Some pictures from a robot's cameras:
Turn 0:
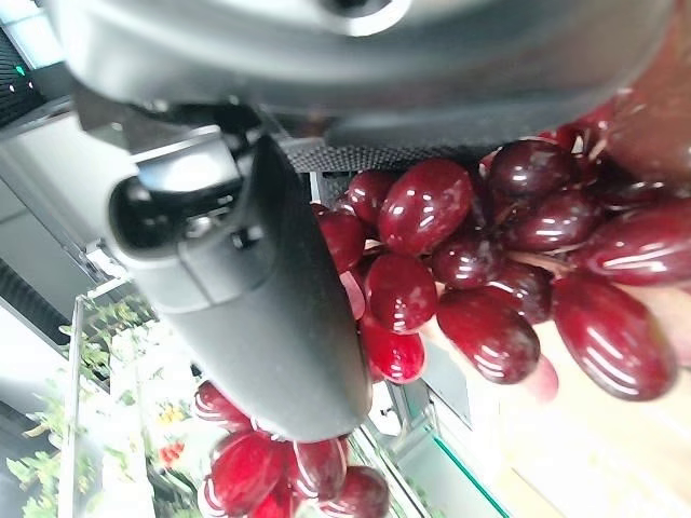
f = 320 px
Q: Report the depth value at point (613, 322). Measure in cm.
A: 7.7 cm
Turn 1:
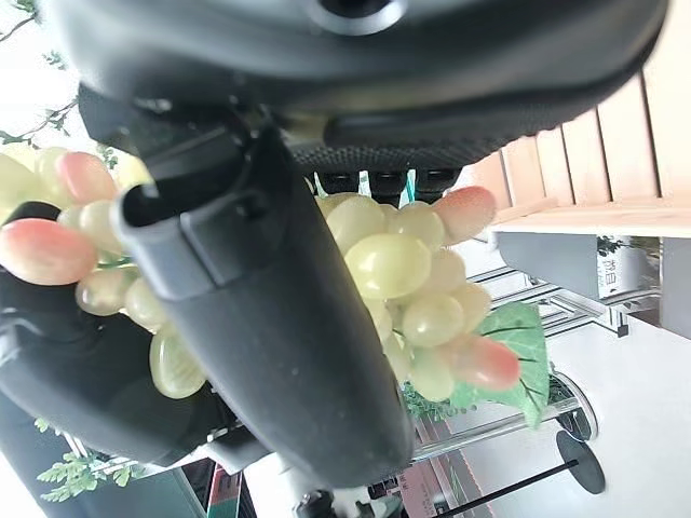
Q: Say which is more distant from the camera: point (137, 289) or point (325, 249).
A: Point (137, 289)
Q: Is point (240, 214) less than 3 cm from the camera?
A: Nope
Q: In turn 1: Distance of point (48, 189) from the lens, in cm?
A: 11.7 cm
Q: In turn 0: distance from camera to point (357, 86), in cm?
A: 4.6 cm
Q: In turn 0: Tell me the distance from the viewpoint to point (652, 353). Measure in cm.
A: 7.4 cm
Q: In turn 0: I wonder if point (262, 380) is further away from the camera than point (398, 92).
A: Yep
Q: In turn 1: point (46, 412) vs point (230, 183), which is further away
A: Point (46, 412)
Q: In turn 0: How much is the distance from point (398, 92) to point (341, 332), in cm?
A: 5.0 cm
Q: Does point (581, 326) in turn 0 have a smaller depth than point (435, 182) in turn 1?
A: Yep
